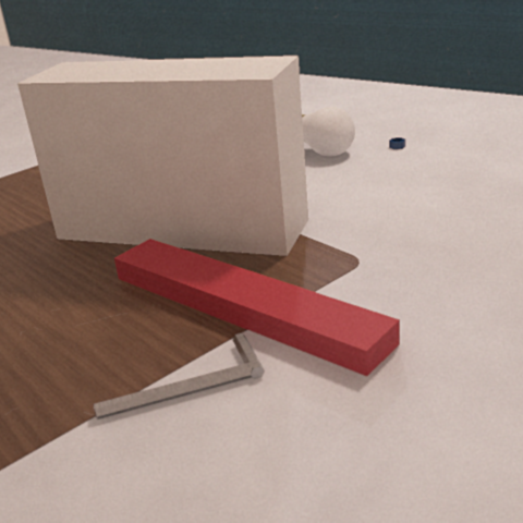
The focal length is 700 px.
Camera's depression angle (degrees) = 29
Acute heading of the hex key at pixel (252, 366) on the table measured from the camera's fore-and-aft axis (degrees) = 75
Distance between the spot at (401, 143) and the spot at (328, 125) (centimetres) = 5.2
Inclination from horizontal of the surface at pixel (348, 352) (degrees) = 90
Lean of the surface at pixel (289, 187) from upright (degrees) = 0
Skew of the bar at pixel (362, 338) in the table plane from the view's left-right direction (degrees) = 39
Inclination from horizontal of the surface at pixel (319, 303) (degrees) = 0
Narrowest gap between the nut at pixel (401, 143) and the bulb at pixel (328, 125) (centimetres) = 2.4
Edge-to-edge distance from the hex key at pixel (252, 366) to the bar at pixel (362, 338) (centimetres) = 0.7
